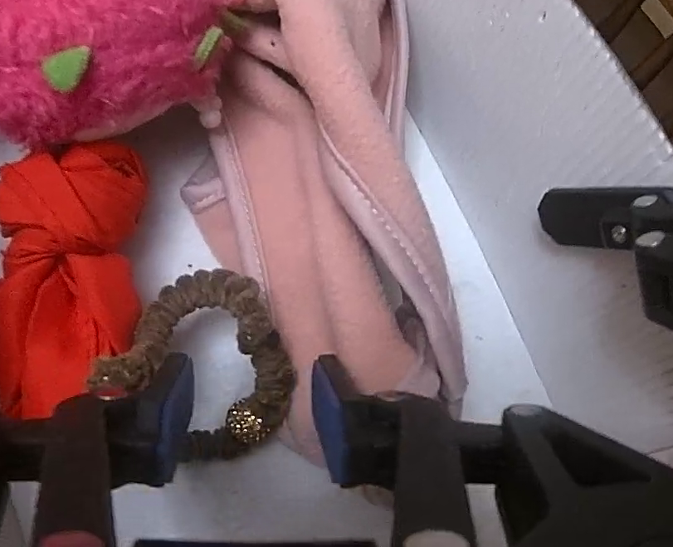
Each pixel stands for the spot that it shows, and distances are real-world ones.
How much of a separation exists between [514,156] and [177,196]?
12.2cm

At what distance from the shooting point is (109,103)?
0.165 meters

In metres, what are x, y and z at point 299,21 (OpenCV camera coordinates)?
(-0.010, -0.073, 0.171)

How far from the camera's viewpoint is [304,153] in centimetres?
19.1

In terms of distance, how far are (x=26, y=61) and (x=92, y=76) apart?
21mm

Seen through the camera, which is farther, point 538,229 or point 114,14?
point 538,229

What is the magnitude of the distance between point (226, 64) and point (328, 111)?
0.068 metres

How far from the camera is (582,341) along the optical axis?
203 mm

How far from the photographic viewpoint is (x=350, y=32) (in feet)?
0.592

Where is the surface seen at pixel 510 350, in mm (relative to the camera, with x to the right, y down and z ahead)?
(67, 30, 231)

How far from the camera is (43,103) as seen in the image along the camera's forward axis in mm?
159

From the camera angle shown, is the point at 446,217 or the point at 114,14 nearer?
the point at 114,14

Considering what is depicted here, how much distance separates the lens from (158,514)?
0.606 feet

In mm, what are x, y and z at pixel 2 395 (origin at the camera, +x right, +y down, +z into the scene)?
(-103, 40, 171)

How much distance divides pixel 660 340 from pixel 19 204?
20.0 cm

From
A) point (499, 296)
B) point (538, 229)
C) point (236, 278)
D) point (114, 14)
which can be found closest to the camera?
point (114, 14)

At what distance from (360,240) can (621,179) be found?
7.8 cm

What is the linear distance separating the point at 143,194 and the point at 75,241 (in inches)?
1.19

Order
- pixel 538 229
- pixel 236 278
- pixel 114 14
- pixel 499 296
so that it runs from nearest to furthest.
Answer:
1. pixel 114 14
2. pixel 236 278
3. pixel 538 229
4. pixel 499 296

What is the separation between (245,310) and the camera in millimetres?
183

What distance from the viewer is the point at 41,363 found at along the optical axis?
16.4 centimetres

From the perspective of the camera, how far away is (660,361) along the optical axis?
17.2 cm
